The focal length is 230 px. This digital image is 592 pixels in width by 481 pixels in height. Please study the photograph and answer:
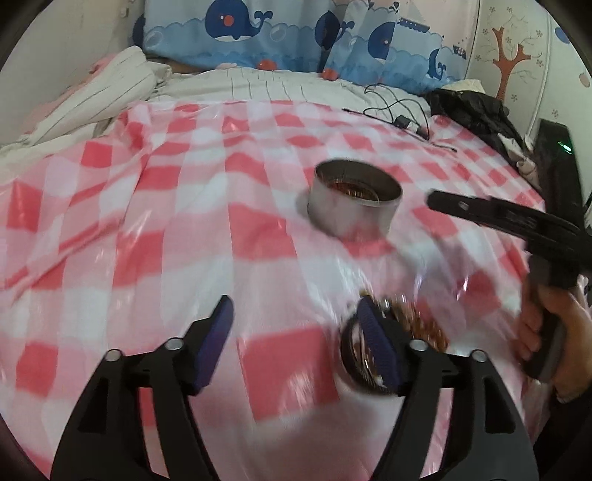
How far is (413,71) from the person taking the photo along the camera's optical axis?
0.762 meters

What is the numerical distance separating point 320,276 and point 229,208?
3.66 inches

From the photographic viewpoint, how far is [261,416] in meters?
0.099

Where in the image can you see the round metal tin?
(357, 198)

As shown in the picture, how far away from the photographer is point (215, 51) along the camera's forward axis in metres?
0.623

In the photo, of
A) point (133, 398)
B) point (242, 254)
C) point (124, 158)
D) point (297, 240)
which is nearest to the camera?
point (133, 398)

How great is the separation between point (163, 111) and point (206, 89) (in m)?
0.277

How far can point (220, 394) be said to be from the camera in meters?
0.103

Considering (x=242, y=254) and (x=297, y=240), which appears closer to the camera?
(x=242, y=254)

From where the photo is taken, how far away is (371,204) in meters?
0.193

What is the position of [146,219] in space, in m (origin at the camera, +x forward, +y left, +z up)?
(0.177, 0.135, 0.020)

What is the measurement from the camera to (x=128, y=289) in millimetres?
137

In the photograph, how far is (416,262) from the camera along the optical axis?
203 mm

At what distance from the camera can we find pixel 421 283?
18.9 cm

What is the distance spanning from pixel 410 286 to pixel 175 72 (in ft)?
3.282

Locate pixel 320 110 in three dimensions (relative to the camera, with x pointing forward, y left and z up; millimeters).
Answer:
(487, -64, 319)

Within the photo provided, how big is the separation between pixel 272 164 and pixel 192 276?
195 mm

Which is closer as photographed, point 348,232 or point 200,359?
point 200,359
